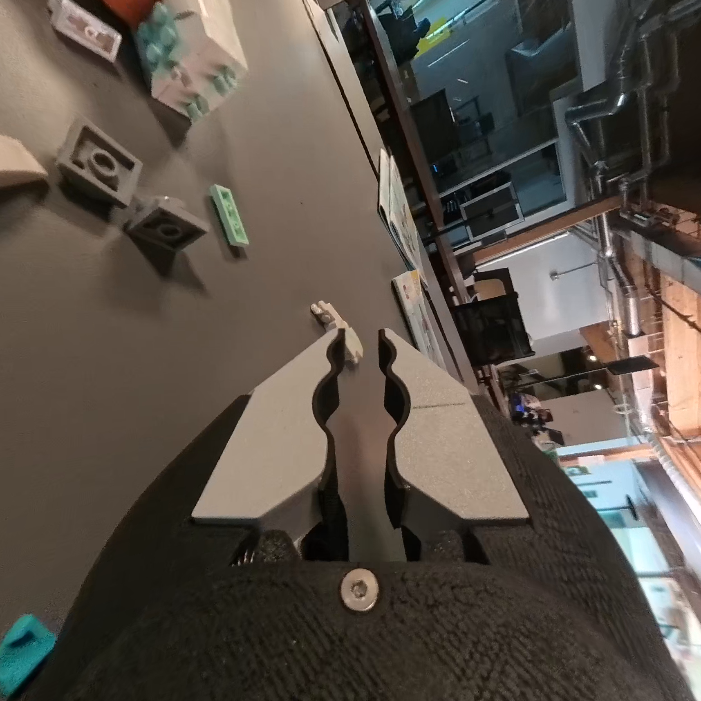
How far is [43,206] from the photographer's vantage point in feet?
0.28

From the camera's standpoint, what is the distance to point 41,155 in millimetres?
89

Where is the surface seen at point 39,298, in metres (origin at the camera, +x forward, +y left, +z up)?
(0.079, 0.071, 0.011)

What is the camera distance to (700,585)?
4344 millimetres

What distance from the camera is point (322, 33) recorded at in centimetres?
39.4

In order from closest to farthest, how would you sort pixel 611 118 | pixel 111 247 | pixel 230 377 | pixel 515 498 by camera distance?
pixel 515 498 → pixel 111 247 → pixel 230 377 → pixel 611 118

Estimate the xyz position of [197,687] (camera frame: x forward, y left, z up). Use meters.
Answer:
(0.040, 0.019, -0.042)

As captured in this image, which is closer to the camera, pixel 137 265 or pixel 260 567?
pixel 260 567

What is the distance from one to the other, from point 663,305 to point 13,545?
21.670 feet

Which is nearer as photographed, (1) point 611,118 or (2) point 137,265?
(2) point 137,265

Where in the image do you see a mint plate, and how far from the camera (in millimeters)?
[229,215], 144 millimeters

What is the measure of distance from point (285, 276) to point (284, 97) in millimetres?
158

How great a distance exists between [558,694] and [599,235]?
20.163 feet

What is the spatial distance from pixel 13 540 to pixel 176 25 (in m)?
0.15

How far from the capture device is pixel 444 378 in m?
0.10

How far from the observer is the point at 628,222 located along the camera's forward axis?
416.8 centimetres

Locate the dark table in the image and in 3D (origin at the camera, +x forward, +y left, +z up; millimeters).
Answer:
(98, 394), at (83, 61, -11)

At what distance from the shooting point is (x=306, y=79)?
0.973 feet

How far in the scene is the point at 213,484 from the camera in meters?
0.07
